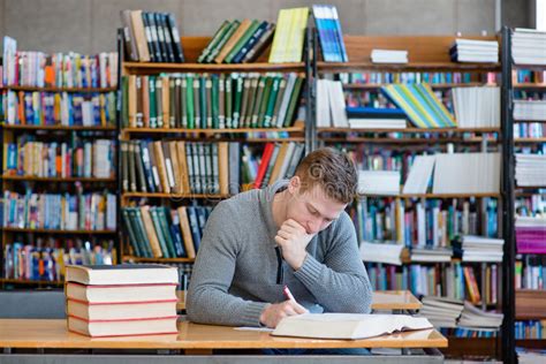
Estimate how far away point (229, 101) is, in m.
5.844
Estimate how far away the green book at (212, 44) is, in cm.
592.6
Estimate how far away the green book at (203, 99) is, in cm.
585.2
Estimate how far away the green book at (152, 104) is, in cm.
587.5
